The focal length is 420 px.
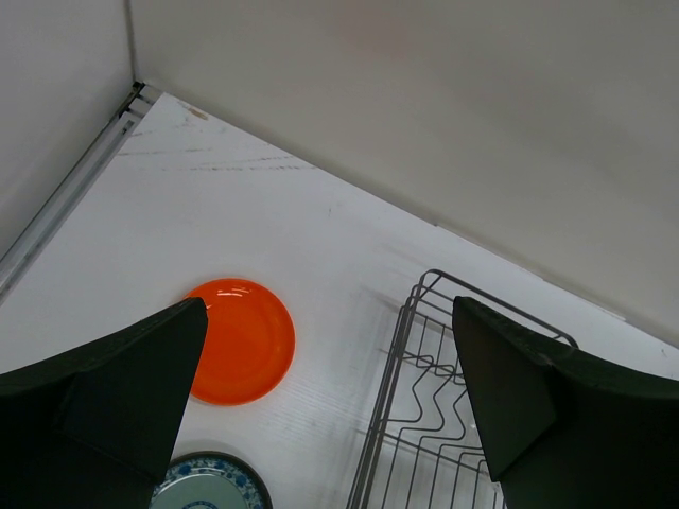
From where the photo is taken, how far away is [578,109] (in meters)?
0.46

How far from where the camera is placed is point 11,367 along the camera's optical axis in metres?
0.42

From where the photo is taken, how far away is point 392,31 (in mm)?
446

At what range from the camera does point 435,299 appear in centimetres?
63.7

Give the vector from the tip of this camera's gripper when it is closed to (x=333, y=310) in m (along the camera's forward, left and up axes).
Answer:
(0.420, 0.006, -0.052)

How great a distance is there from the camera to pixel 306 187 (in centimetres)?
62.9

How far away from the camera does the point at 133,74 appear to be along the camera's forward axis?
1.980 feet

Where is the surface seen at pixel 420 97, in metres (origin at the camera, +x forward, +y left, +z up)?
(0.507, -0.096, 0.200)

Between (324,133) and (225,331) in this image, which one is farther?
(324,133)

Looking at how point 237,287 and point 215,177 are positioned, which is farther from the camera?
point 215,177

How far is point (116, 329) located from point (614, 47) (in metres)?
0.59

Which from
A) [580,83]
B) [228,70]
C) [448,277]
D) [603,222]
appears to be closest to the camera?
[580,83]

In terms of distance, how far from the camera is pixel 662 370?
2.495 ft

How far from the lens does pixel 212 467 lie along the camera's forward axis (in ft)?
1.45

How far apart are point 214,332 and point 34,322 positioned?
187 millimetres

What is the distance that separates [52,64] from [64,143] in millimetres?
112

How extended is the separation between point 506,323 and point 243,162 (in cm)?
55.3

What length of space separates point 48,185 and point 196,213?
17.9 cm

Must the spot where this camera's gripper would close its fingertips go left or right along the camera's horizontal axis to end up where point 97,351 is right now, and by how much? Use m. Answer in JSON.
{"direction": "left", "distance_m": 0.050}

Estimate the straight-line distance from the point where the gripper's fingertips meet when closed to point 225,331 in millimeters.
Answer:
388

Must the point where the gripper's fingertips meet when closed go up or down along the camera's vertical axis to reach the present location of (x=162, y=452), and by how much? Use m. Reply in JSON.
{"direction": "down", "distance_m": 0.036}

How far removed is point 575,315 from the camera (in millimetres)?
733

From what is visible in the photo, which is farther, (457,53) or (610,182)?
(610,182)

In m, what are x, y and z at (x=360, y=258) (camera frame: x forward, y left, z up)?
(0.616, -0.026, 0.003)

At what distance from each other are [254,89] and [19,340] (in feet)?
1.35

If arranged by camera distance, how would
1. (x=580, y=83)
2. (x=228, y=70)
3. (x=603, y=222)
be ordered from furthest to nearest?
1. (x=603, y=222)
2. (x=228, y=70)
3. (x=580, y=83)

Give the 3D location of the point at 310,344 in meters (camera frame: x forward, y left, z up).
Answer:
(0.541, 0.042, -0.109)
